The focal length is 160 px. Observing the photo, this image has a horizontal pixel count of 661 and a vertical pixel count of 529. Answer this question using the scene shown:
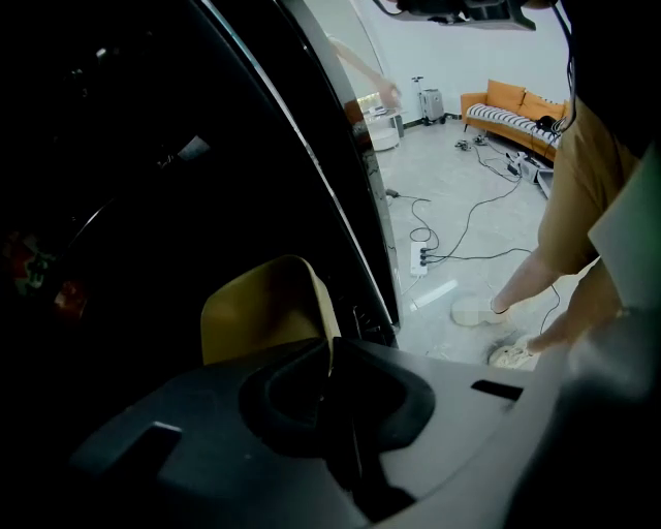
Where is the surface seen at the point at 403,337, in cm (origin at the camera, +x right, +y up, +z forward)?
(41.7, -42.1, 80.0)

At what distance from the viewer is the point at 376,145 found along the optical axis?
6.830ft

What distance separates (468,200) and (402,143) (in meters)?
1.85

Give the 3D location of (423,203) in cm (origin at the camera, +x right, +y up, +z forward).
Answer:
(85.9, 56.4, 125.7)

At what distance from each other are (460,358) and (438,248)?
2.354 ft

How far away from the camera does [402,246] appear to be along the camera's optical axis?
3.691ft

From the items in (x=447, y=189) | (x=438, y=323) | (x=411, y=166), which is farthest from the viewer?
(x=411, y=166)

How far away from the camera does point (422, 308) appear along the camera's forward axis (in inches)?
32.82

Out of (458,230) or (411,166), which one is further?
(411,166)

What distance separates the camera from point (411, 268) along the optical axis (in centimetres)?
99.9

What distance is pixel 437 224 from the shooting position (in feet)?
3.55

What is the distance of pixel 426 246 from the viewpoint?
3.388ft

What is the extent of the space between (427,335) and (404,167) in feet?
6.28

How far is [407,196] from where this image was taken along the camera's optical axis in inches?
54.59

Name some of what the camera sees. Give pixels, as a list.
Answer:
- yellow container (266, 311)

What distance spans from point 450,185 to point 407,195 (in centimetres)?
47.0

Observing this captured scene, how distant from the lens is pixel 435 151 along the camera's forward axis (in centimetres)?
164.2

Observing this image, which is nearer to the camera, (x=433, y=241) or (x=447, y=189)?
(x=433, y=241)
